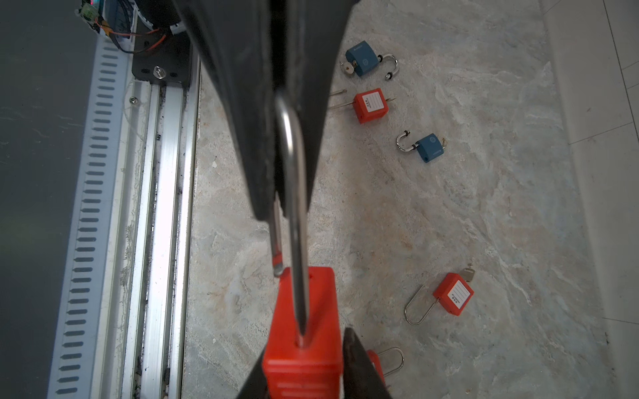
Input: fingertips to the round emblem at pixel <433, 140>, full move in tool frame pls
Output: right: 21.7 cm, up: 2.2 cm, forward: 32.7 cm
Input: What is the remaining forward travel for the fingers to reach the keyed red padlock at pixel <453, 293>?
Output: 18.8 cm
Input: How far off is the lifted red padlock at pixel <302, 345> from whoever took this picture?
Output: 6.1 cm
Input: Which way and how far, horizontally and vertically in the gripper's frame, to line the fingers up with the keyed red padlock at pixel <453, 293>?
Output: right: 22.3 cm, down: 16.3 cm
